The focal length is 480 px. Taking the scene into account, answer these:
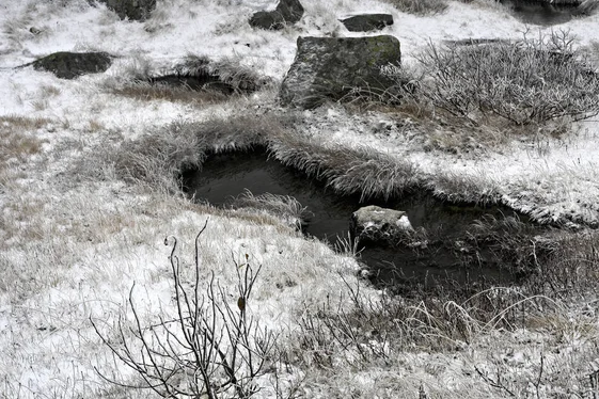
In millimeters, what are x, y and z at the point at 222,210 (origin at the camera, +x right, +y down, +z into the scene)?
(-1238, 181, 7806)

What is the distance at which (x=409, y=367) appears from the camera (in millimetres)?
3433

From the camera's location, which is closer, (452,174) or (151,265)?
(151,265)

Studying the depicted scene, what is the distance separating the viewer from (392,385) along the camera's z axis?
322 cm

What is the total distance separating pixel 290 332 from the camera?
4434 mm

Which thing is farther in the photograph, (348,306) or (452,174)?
(452,174)

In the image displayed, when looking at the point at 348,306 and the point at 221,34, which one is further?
the point at 221,34

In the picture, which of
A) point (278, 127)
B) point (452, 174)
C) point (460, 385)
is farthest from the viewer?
point (278, 127)

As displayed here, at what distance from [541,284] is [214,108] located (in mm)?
8387

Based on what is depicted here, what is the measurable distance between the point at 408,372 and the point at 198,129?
26.1 feet

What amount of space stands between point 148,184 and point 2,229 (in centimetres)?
240

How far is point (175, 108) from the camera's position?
37.5 ft

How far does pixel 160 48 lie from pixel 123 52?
1073mm

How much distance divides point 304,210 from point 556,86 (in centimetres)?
539

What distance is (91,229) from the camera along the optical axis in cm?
666

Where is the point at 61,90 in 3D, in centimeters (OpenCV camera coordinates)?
(-596, -274, 1219)

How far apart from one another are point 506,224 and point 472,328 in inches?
138

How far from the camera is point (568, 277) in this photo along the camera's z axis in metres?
4.64

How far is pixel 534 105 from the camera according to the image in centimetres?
871

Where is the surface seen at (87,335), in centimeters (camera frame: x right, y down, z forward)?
(-202, 130, 462)

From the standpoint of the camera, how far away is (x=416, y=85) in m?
10.4

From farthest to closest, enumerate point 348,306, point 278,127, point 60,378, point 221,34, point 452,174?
point 221,34, point 278,127, point 452,174, point 348,306, point 60,378

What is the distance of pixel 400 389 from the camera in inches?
124
